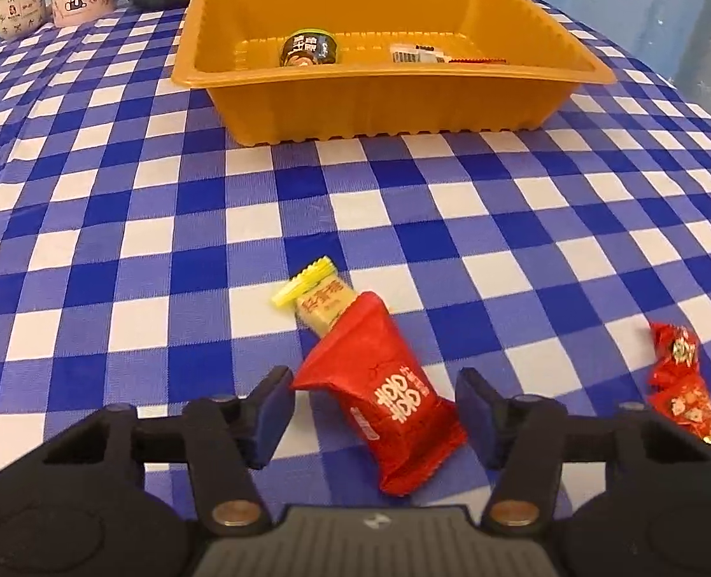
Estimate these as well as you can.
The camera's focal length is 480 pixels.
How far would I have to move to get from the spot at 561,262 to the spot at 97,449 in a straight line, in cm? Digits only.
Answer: 22.2
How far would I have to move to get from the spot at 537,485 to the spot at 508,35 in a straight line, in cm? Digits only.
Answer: 38.3
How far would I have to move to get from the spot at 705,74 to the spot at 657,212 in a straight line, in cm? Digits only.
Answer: 84.7
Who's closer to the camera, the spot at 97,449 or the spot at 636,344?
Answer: spot at 97,449
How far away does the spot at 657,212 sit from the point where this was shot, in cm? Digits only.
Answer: 26.2
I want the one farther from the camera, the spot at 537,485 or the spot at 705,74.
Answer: spot at 705,74
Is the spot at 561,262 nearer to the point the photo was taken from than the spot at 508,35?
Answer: Yes
